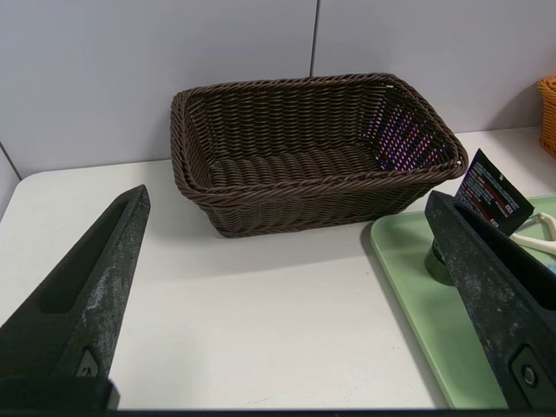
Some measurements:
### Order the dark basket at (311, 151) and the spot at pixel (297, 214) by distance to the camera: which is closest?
spot at pixel (297, 214)

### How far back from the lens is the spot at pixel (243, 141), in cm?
50.4

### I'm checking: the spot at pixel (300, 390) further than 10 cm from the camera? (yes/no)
Yes.

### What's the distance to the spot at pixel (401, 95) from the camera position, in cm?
47.7

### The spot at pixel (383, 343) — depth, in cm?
34.2

